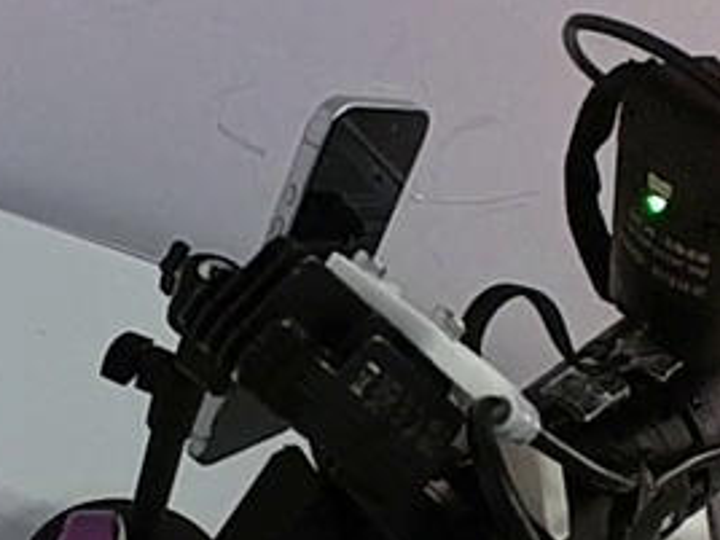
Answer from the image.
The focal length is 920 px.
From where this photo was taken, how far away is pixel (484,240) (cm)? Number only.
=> 71.5
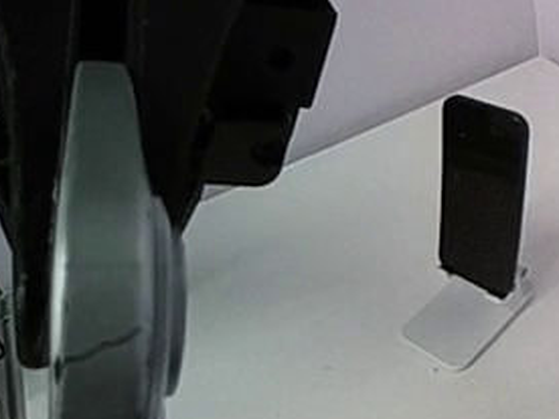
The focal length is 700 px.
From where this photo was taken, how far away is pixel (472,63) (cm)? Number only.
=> 85.9
